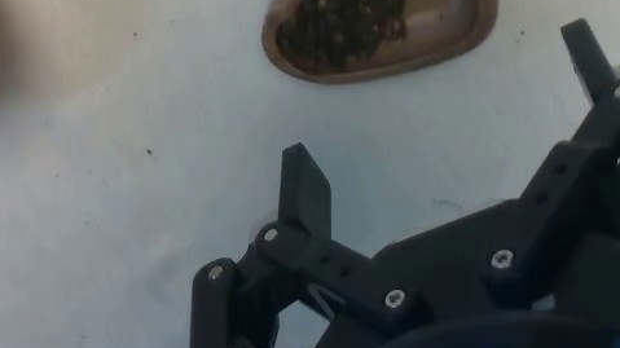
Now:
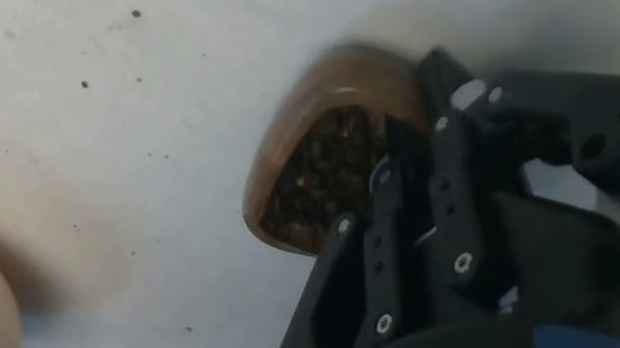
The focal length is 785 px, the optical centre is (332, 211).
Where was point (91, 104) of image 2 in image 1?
out of view
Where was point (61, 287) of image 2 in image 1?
[29, 67]
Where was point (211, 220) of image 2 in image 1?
[240, 7]
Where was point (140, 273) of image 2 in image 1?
[131, 63]
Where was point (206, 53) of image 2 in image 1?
out of view
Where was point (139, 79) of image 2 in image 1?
out of view
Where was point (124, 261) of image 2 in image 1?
[121, 44]
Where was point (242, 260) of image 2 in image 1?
[248, 67]
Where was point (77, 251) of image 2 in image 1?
[74, 18]
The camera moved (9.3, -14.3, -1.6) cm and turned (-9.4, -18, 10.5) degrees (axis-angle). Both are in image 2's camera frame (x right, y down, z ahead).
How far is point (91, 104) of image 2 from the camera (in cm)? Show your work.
Match in image 1: out of view, so can't triangulate
Depth by eye ≈ 28.5 cm
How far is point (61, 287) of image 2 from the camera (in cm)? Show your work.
Match in image 1: (29, 67)
Lens distortion: small
Corrected for the turn = (29, 67) rotated by (9.4, 18, -10.5) degrees = (251, -21)
Shift in y = -21 - 287 = -308 px
Pixels from centre = -21 - 211 = -232 px
Depth = (focal length * move down - pixels from centre * move ahead) / shift = (785 * (-14.3) - (-232) * (-1.6)) / (-308) = (-11225.5 - 371.2) / (-308) = -11596.7 / (-308) = 37.7 cm
